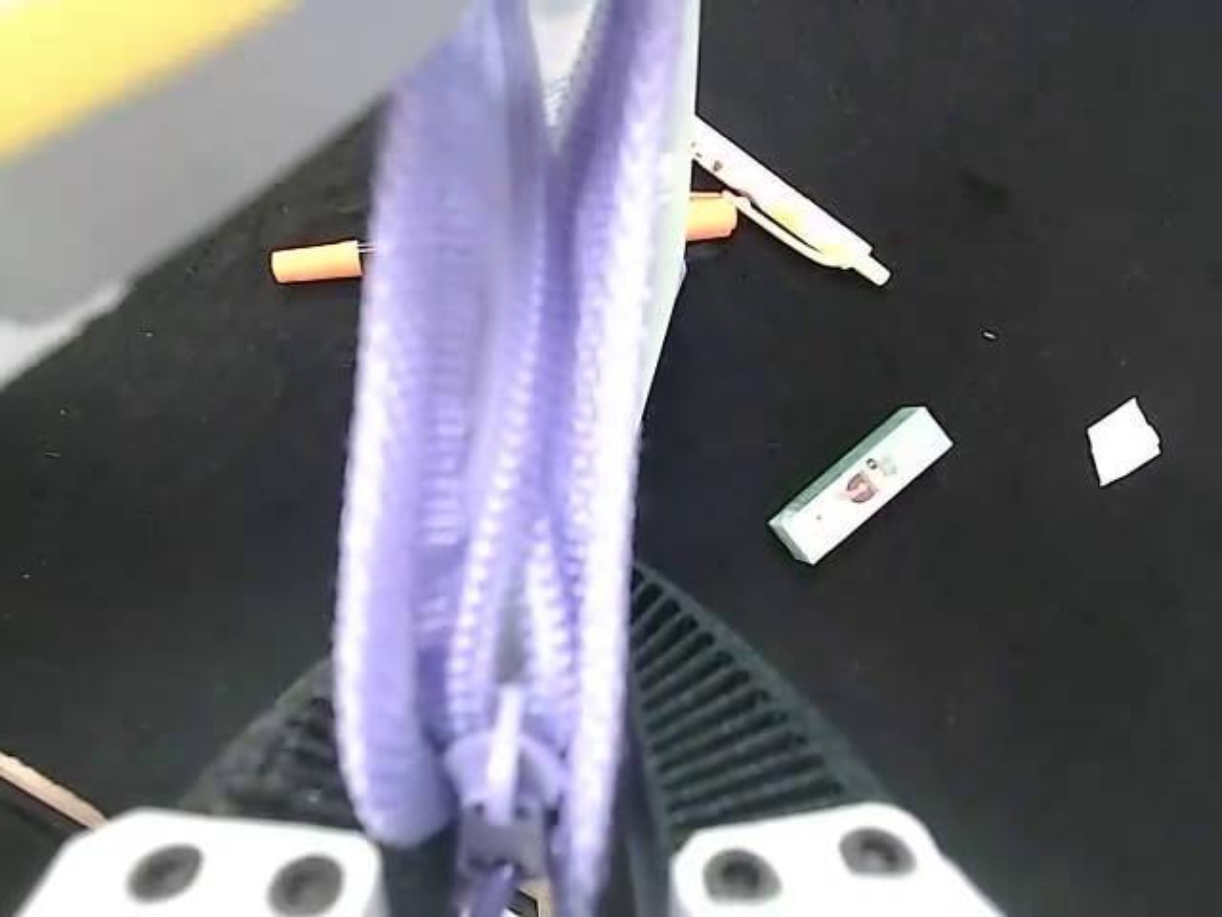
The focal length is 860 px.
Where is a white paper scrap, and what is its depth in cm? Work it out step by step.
Location: (1123, 438)
Endpoints: (1093, 461), (1148, 424)
Size in the image = √((1148 - 1093)² + (461 - 424)²) = 66 px
True size ≈ 2.4 cm
Distance from the camera = focal length · true size / size in the image = 860 · 2.4 / 66 = 31.3 cm
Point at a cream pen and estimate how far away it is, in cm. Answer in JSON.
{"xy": [795, 201], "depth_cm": 27.6}
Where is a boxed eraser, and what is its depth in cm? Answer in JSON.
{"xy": [860, 486], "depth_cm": 27.6}
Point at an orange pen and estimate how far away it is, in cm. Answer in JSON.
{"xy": [316, 262], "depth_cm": 26.8}
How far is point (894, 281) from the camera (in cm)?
28.6
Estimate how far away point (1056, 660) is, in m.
0.293
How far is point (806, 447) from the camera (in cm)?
28.5
